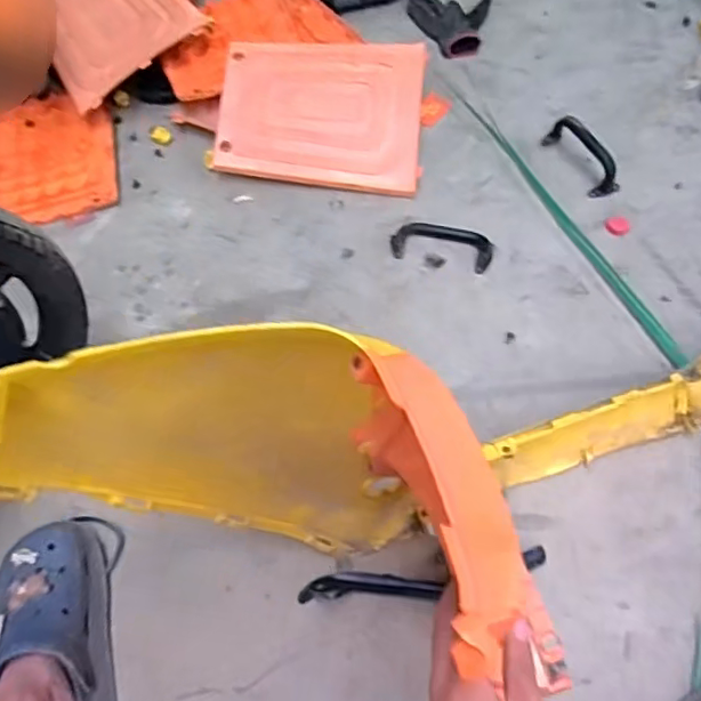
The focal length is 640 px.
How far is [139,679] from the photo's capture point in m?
0.69

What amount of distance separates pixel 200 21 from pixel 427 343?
70.9 centimetres

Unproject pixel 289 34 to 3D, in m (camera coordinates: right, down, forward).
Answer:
(-0.110, -0.567, 1.150)

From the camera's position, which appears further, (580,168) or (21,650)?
(580,168)

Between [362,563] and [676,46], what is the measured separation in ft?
3.60

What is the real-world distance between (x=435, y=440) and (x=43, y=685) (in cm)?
48.9

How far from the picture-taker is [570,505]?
768mm

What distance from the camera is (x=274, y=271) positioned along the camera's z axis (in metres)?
0.97

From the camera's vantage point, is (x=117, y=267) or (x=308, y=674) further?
(x=117, y=267)

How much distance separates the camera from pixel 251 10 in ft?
3.91

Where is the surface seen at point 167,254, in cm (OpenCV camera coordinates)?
(-28.5, -15.0, 99.5)

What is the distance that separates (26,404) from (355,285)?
57.3cm

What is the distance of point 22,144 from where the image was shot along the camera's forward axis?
3.611 ft

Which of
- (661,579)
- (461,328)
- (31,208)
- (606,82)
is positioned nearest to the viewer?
(661,579)

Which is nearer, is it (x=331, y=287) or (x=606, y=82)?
(x=331, y=287)

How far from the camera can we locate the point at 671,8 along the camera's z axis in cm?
125.7

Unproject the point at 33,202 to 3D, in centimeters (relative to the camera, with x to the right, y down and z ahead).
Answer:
(-51.2, -23.9, 103.5)

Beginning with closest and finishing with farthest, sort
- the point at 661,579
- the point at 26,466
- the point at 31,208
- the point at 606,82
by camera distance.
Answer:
the point at 26,466
the point at 661,579
the point at 31,208
the point at 606,82

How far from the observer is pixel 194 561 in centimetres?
75.1

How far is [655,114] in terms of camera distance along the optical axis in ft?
3.63

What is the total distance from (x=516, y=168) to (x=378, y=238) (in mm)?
268

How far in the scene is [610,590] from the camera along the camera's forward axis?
723 mm

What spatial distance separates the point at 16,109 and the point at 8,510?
2.406 ft
